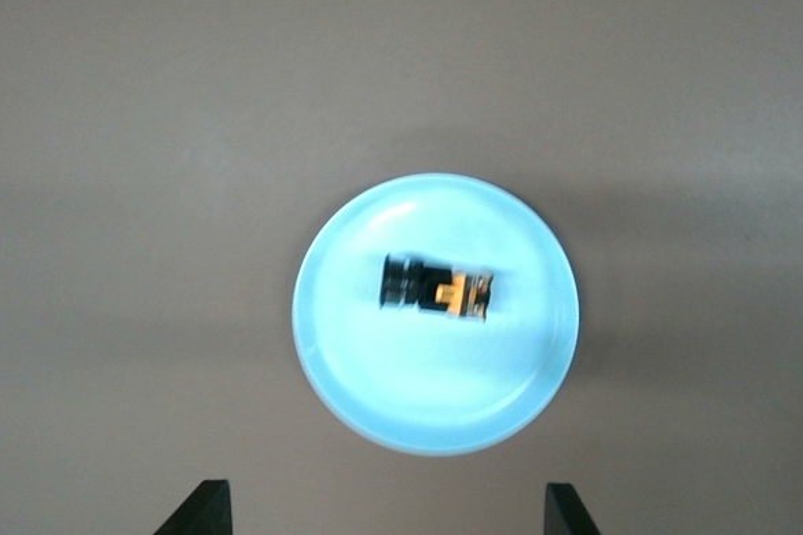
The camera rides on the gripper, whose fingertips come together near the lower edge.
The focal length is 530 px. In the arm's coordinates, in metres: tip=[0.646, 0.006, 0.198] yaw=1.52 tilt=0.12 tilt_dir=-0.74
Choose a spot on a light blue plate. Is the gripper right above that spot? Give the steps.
Light blue plate: pixel (424, 383)
Spot straight below the gripper: (428, 349)
Error right in the image ≈ -0.004 m
Error up in the image ≈ -0.024 m
Image right, in the arm's axes = (cos(yaw), sin(yaw)) = (cos(1.52), sin(1.52)) = (0.051, 0.999)
Image up, in the arm's axes = (-sin(yaw), cos(yaw)) = (-0.999, 0.051)
Move = error right × image right + error up × image up = -0.004 × (0.051, 0.999) + (-0.024) × (-0.999, 0.051) = (0.024, -0.005) m
Goal = tip + move = (0.646, 0.006) + (0.024, -0.005) = (0.670, 0.001) m
Distance to move = √(0.024² + (-0.005)²) = 0.025 m
Lined up (within 0.02 m)? 0.025 ≥ 0.02, so no
